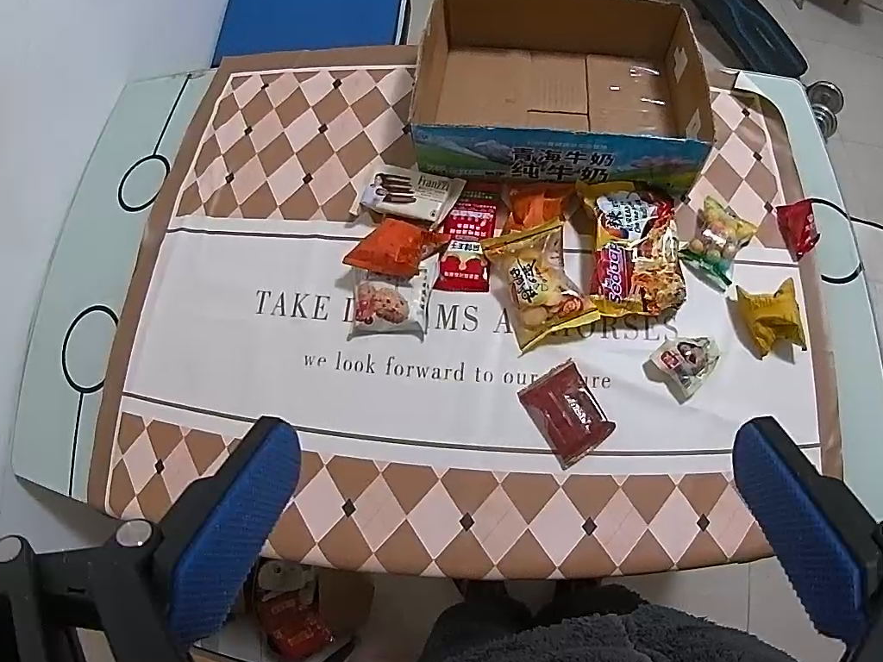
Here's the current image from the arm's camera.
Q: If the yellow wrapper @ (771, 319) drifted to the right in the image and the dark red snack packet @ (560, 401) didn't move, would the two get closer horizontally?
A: No.
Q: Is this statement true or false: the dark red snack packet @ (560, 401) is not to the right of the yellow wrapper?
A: True.
